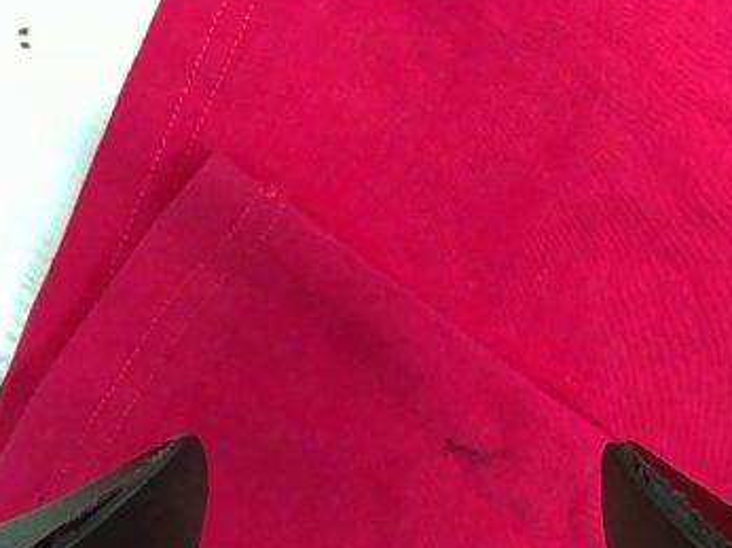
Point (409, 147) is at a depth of 23.4 cm.
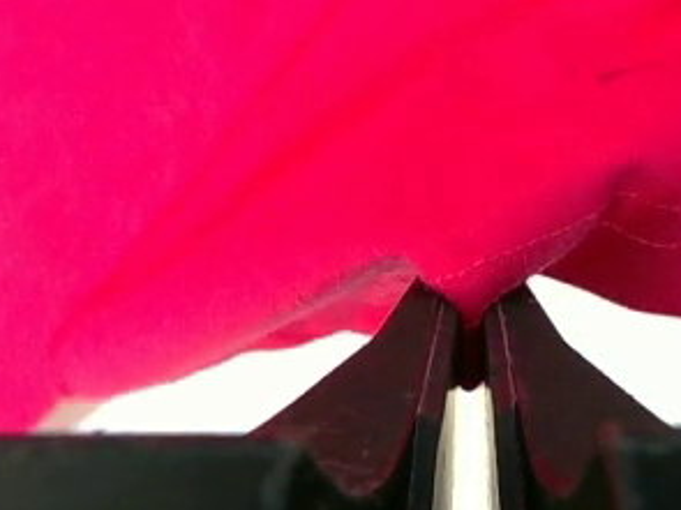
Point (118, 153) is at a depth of 23.6 cm.
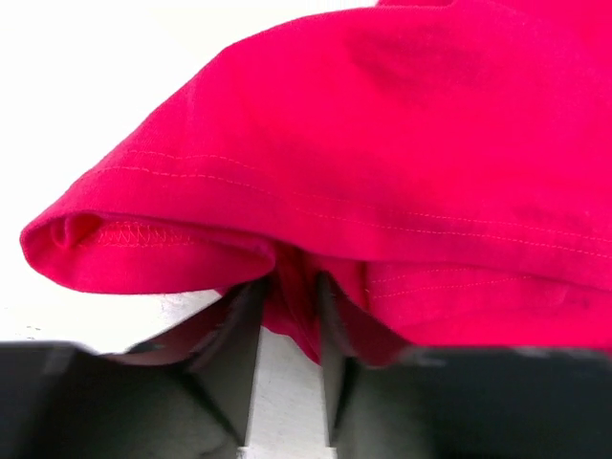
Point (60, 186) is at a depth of 13.9 cm.
